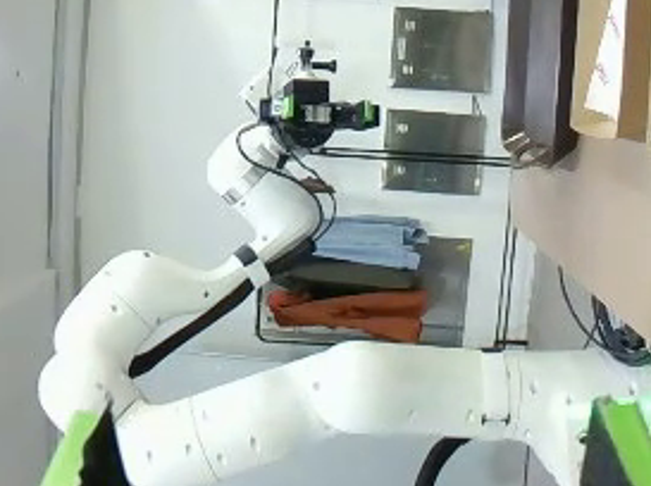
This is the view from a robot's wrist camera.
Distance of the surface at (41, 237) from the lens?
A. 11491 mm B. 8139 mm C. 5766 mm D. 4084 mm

D

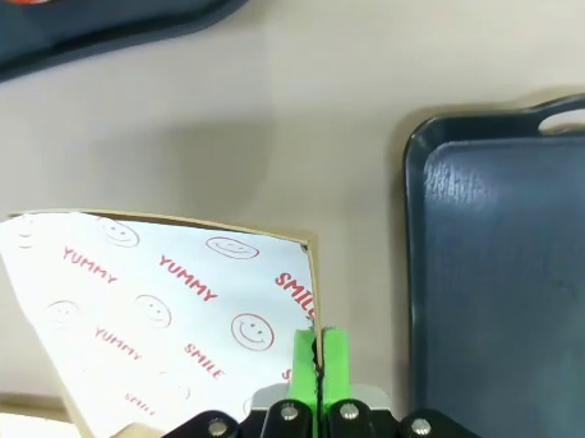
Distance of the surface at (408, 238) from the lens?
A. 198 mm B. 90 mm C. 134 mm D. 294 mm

D

